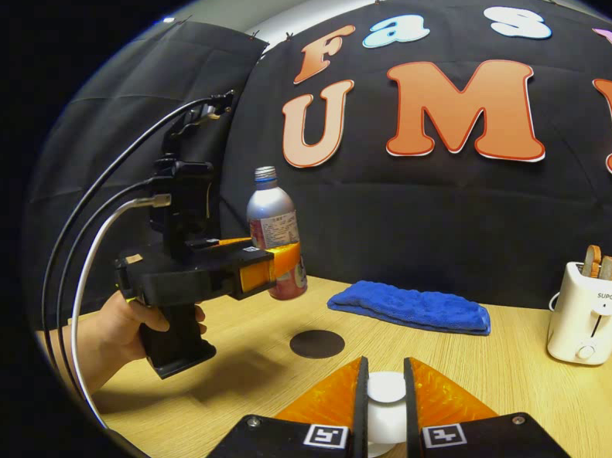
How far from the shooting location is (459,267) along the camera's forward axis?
1.624 ft

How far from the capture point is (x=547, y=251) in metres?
0.33

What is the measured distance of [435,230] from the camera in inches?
20.67

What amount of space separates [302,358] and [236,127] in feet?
3.72

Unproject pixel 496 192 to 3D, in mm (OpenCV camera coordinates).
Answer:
(392, -102, 408)

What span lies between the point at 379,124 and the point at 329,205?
0.987ft

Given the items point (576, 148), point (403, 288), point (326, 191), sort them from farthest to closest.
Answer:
point (326, 191) > point (403, 288) > point (576, 148)

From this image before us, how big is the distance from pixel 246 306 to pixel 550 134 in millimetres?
825

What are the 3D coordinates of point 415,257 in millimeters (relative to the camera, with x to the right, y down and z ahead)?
(273, 80, 571)

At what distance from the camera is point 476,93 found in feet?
1.27

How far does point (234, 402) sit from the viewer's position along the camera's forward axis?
0.790 feet

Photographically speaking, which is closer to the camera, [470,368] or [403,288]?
[470,368]

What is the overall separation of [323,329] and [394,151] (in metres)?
0.50

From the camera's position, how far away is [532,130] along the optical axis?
310mm

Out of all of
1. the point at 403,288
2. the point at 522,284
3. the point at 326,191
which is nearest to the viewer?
the point at 522,284

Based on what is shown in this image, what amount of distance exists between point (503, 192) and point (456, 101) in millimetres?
274

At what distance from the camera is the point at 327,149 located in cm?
72.7

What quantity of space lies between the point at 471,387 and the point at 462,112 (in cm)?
61.8

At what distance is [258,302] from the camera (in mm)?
611

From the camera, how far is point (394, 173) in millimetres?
582

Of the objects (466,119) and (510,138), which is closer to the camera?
(510,138)

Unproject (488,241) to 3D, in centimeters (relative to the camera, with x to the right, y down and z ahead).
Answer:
(39.7, 2.3, 43.7)
